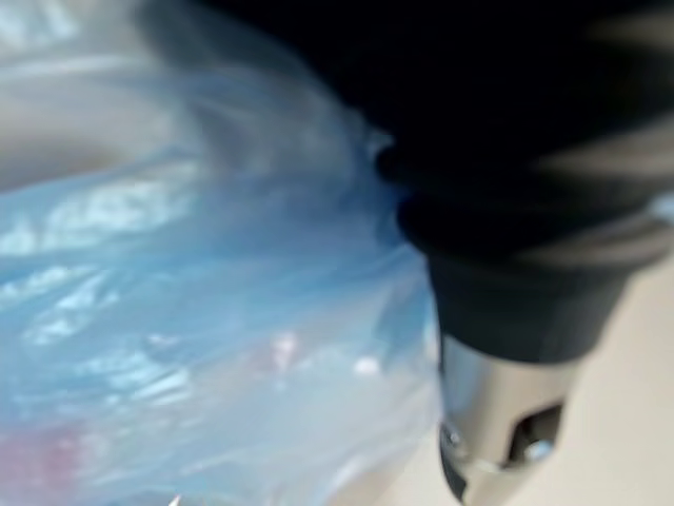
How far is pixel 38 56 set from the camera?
17.8cm

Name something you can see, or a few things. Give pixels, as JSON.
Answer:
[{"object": "bag", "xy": [201, 348]}]

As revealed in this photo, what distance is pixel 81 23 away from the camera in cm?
17.6

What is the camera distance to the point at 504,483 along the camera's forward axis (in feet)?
1.062

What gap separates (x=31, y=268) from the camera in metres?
0.209

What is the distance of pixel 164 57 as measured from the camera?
19.2cm

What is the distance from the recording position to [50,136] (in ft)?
0.659

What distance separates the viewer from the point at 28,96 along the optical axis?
0.186m
